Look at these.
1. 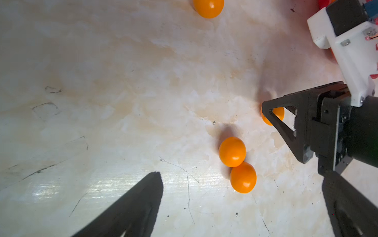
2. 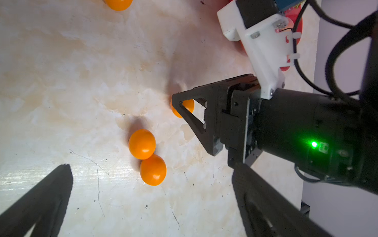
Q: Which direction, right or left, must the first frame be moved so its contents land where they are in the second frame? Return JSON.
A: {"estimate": "left"}
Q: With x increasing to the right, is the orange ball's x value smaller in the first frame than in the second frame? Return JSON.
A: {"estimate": "no"}
